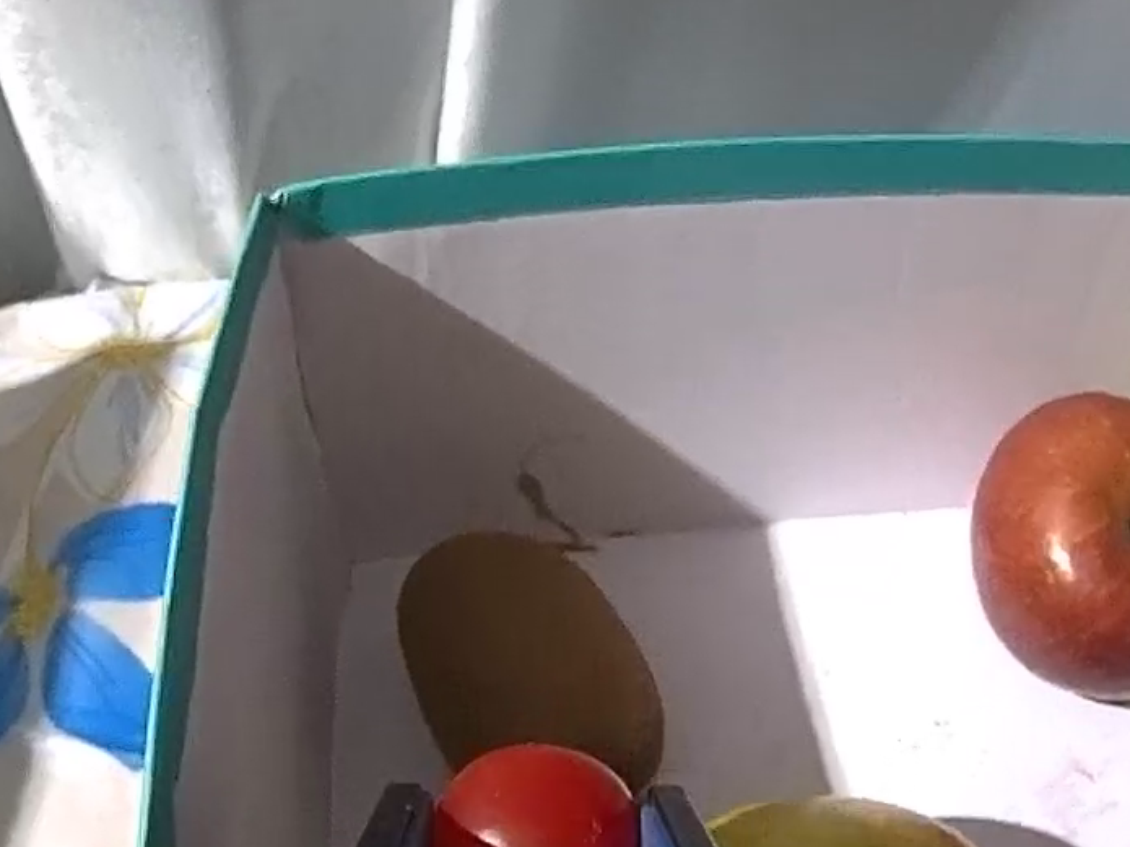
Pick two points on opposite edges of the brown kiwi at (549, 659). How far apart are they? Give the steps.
Physical size ≈ 5.2 cm
Opposite edges: (399, 641), (651, 672)
Apparent size = √((651 - 399)² + (672 - 641)²) = 254 px
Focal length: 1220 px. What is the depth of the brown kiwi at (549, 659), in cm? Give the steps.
Distance from the camera = focal length × physical size / apparent size = 1220 × 5.2 / 254 = 25.0 cm
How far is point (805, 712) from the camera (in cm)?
26.4
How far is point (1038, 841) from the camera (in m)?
0.24
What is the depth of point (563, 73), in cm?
34.0
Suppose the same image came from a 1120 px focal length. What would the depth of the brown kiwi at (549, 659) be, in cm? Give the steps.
Distance from the camera = focal length × physical size / apparent size = 1120 × 5.2 / 254 = 22.9 cm
